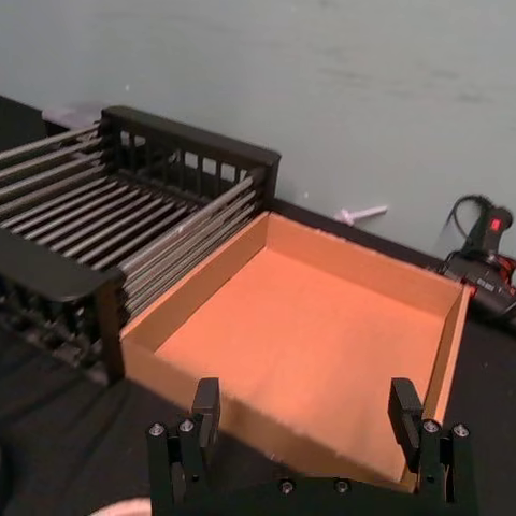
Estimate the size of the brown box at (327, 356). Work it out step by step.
Physical size ≈ 20.0 cm
Endpoints: (164, 295), (446, 402)
Size in the image = √((446 - 164)² + (402 - 295)²) = 302 px
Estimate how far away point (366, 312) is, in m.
0.375
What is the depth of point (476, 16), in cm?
35.8
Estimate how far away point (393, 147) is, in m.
0.445
